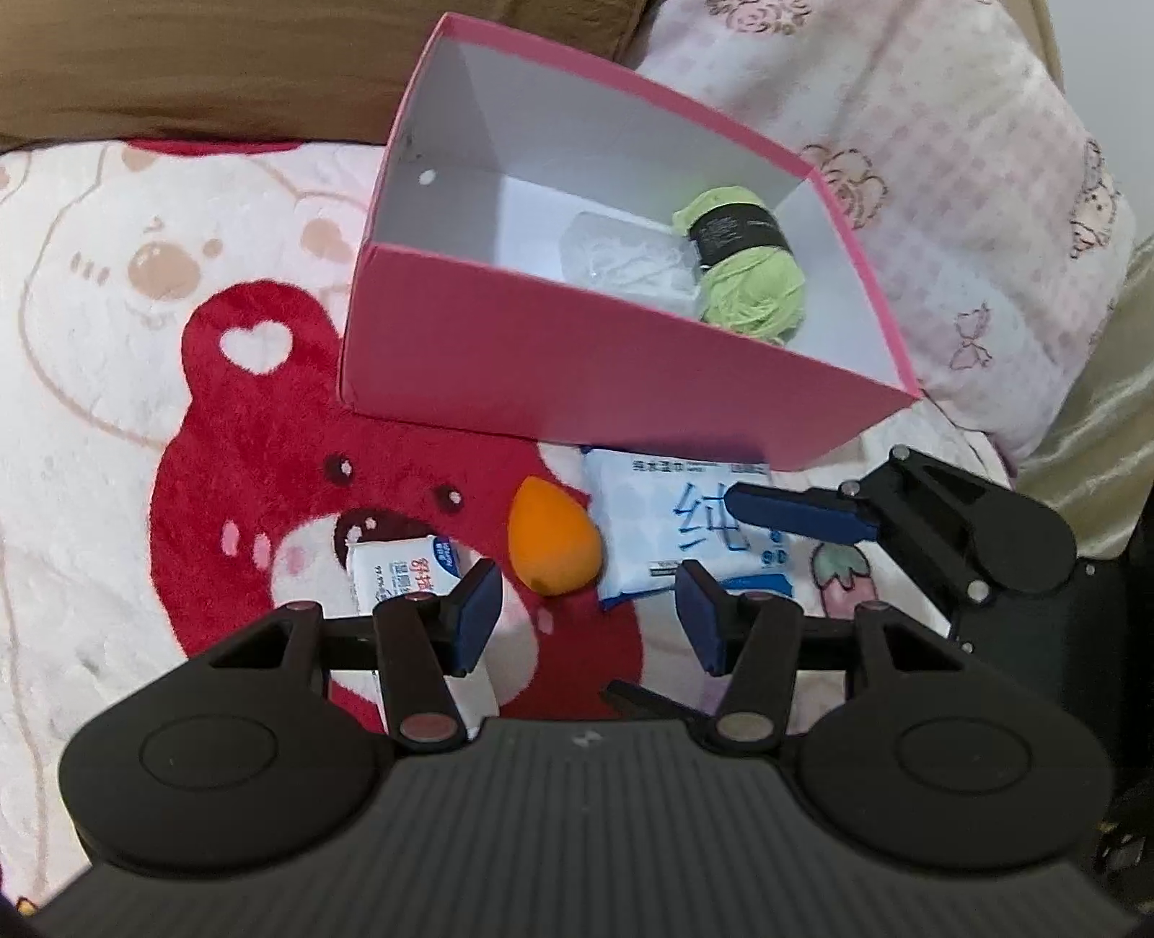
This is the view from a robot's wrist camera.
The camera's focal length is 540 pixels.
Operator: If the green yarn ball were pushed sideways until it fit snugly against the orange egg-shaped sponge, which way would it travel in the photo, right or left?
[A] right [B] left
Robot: [B]
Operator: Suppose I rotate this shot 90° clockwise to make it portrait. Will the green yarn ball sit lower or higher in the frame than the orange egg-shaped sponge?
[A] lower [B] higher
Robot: [A]
